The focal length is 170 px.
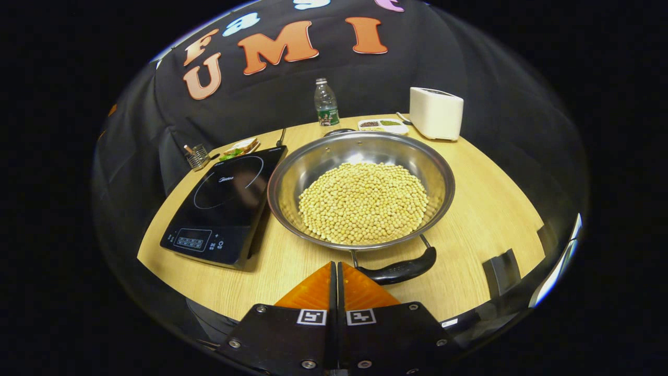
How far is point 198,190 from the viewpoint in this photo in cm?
28.4

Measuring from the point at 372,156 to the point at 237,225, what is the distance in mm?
255

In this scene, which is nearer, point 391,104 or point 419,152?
point 419,152

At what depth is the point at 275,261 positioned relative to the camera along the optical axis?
19.2 cm

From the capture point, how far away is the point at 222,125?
2.110ft

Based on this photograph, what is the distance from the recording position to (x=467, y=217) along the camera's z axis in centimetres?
18.6

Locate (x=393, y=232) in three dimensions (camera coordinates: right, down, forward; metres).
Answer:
(0.070, 0.054, 0.184)

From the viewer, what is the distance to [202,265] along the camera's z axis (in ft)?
0.604

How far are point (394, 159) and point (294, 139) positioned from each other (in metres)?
0.370

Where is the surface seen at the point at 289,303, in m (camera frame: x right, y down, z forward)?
(-0.027, 0.076, 0.076)

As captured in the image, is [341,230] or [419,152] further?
[419,152]

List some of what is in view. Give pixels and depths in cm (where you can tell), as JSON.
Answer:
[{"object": "sandwich", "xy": [240, 148], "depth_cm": 47.0}, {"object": "glass holder", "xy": [197, 155]}, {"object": "steel pot", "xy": [323, 156], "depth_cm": 29.0}, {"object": "white toaster", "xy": [436, 113], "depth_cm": 31.5}, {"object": "black induction cooktop", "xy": [224, 203], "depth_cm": 23.3}, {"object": "water bottle", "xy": [325, 104]}]

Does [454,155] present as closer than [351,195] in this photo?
No

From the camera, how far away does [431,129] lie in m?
0.350

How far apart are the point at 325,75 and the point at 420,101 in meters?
0.421

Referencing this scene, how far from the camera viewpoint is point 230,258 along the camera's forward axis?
0.152 metres

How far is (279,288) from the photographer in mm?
159

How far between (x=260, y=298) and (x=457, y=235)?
0.265 metres
